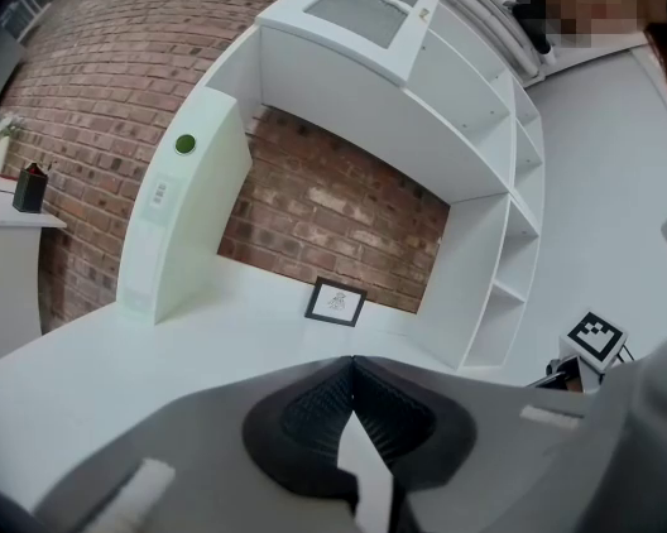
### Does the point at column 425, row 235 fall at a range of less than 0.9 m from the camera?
Yes

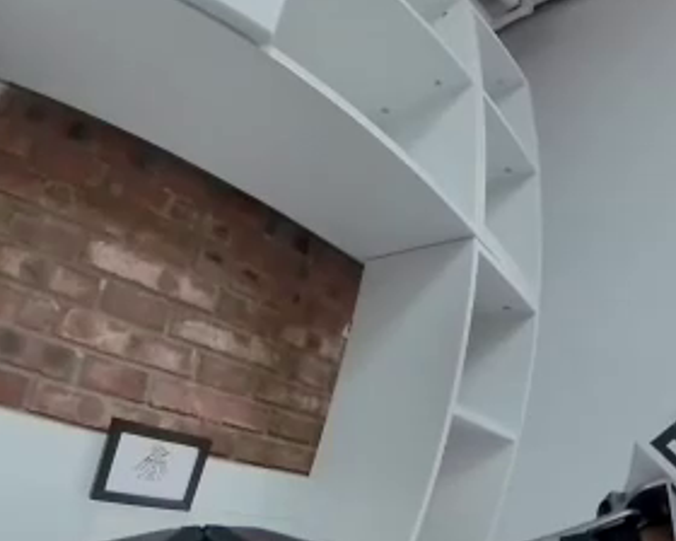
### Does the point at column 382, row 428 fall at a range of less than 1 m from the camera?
Yes

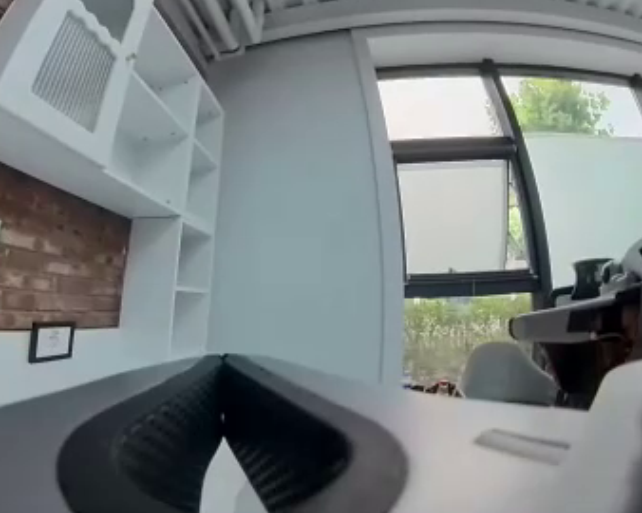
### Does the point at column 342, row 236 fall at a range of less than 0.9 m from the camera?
No

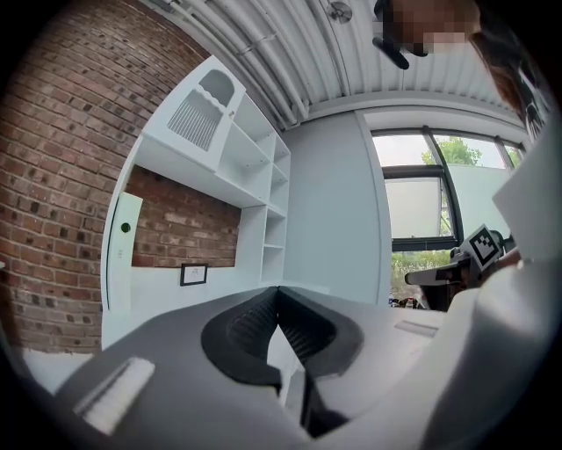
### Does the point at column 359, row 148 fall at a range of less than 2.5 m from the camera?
Yes

